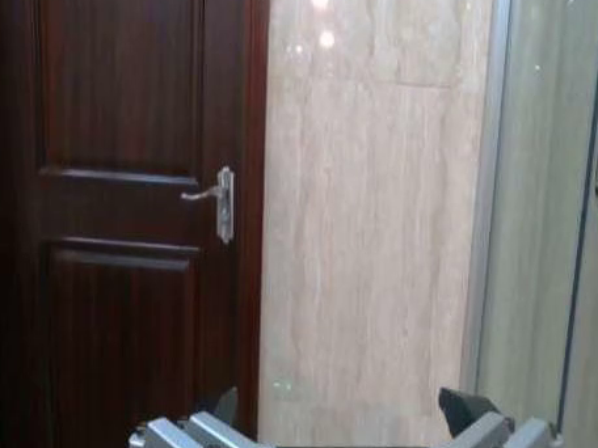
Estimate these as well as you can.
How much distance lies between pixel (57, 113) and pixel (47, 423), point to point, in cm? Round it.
Around 65 cm.
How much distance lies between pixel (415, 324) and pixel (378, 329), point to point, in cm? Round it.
Around 9 cm.
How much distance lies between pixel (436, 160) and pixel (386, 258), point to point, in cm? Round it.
Around 21 cm.
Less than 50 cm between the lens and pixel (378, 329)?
No.
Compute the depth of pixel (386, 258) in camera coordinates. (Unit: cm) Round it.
Around 101 cm.
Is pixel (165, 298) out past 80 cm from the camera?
Yes.
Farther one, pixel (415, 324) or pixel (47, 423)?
Pixel (47, 423).
